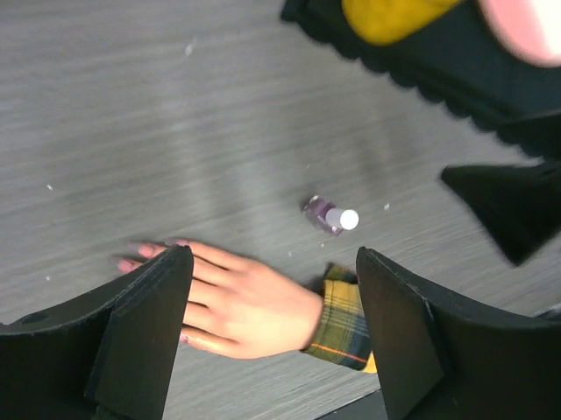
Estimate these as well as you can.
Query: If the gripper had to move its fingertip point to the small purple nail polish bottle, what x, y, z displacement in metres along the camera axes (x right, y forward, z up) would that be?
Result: (0.042, 0.145, 0.014)
